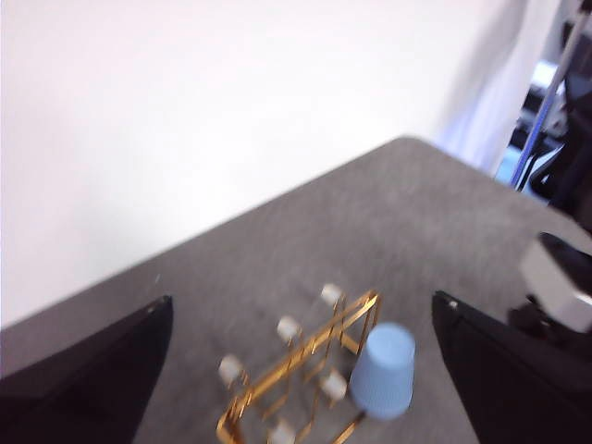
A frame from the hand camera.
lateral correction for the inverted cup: 94 millimetres to the right
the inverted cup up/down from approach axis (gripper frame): 266 millimetres down
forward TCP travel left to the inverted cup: 287 millimetres
